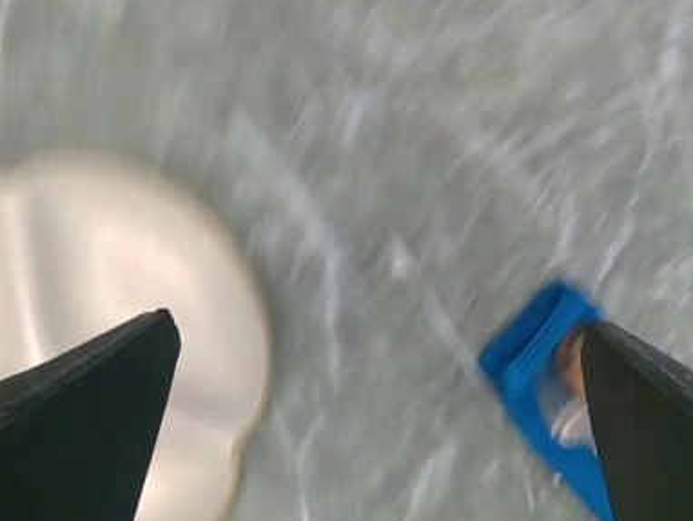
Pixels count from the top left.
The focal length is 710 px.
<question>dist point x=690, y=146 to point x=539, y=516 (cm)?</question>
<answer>25.9</answer>
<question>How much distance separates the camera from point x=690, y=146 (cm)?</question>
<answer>45.6</answer>
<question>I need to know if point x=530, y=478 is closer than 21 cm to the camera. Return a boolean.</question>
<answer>False</answer>
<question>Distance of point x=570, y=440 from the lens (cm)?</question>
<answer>41.1</answer>
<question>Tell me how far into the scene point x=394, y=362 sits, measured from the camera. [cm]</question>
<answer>40.8</answer>
